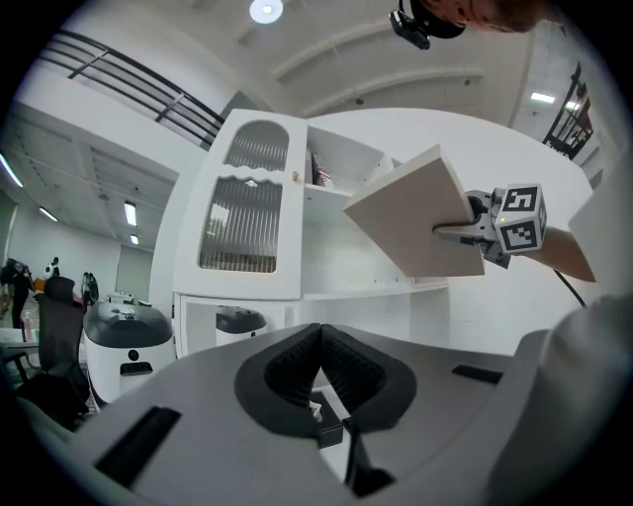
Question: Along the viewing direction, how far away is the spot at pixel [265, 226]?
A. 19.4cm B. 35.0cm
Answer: B. 35.0cm

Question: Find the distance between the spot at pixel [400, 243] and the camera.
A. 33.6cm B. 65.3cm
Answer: A. 33.6cm

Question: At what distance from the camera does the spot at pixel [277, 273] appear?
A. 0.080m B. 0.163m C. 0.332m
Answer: C. 0.332m

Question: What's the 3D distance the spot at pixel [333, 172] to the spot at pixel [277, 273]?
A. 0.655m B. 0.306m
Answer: A. 0.655m

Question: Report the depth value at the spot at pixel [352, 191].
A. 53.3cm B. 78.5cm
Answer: B. 78.5cm

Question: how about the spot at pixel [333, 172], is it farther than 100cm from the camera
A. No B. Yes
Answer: A. No

